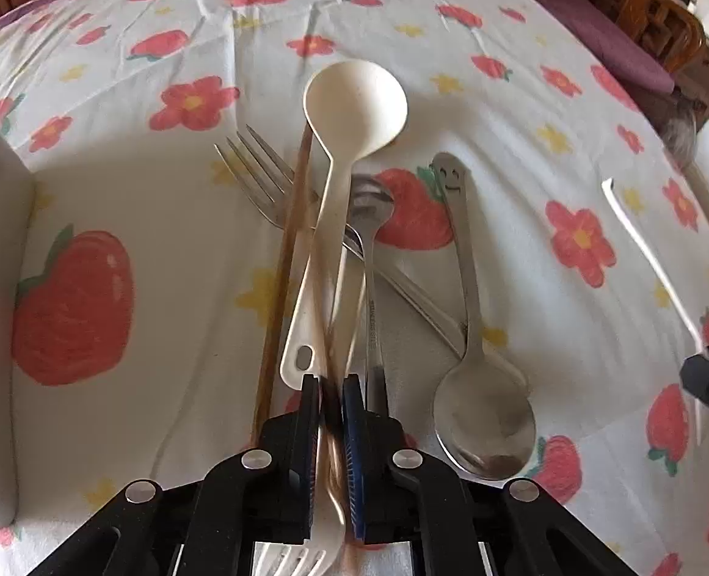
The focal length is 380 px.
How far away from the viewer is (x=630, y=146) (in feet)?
0.807

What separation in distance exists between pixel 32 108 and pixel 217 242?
8.83 inches

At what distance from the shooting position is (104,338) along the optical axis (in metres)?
0.133

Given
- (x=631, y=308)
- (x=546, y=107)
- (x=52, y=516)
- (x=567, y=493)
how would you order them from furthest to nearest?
(x=546, y=107), (x=631, y=308), (x=567, y=493), (x=52, y=516)

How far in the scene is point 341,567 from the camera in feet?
0.367

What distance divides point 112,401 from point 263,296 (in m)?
0.078

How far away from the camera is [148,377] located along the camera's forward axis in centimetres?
13.0

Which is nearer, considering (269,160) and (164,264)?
(164,264)

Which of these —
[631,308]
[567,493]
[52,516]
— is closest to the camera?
[52,516]

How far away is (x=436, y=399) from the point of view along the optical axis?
0.445ft

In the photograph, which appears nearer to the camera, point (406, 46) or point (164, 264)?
point (164, 264)

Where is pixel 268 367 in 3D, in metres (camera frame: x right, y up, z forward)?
(-0.033, -0.031, 0.139)

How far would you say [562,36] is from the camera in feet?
1.066

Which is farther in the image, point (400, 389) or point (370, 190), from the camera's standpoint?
point (370, 190)

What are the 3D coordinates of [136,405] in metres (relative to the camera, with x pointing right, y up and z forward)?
(-0.085, -0.046, 0.125)

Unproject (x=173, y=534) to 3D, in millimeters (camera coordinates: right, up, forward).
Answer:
(-36, -50, 57)

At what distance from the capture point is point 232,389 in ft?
0.440

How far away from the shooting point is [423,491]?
0.066 meters

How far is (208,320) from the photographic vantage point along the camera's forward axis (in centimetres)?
14.4

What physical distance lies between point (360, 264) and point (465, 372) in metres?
0.061

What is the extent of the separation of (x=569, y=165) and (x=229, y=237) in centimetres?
21.6

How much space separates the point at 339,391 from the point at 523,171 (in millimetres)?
169

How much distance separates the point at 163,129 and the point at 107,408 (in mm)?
153
